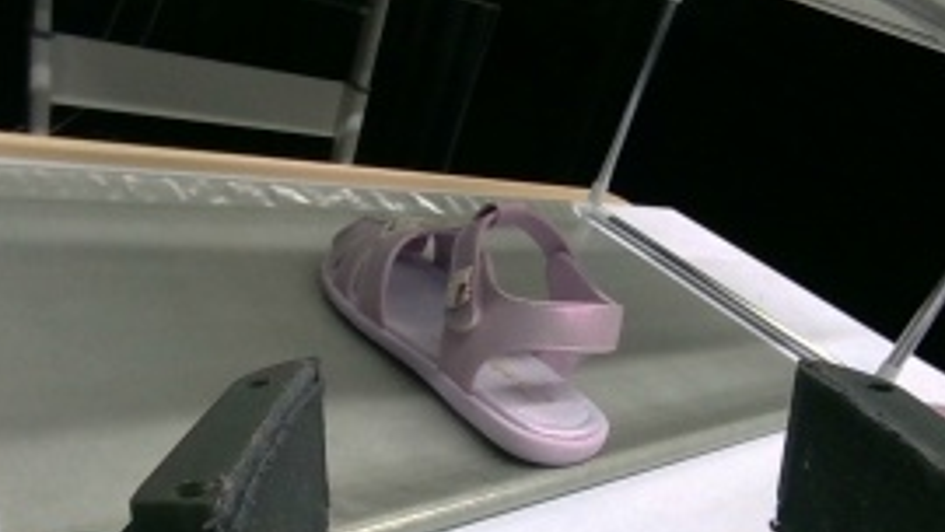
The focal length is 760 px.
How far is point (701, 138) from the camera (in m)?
1.585
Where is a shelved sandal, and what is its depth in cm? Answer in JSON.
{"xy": [491, 344], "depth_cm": 27.8}
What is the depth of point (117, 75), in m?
1.742
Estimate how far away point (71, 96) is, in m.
1.706
